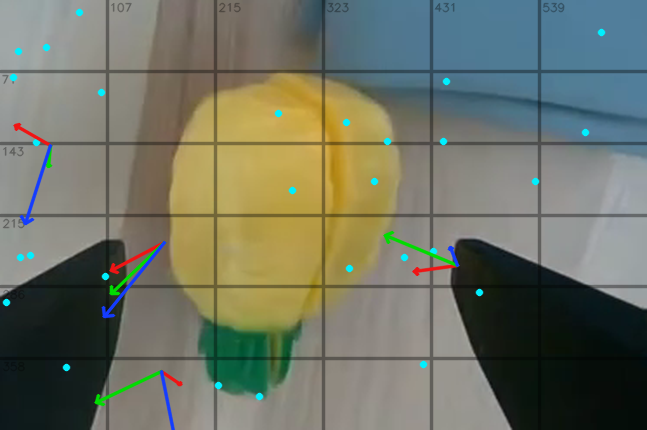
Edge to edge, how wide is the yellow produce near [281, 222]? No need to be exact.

Around 2 inches

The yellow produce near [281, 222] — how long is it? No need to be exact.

Around 3 inches

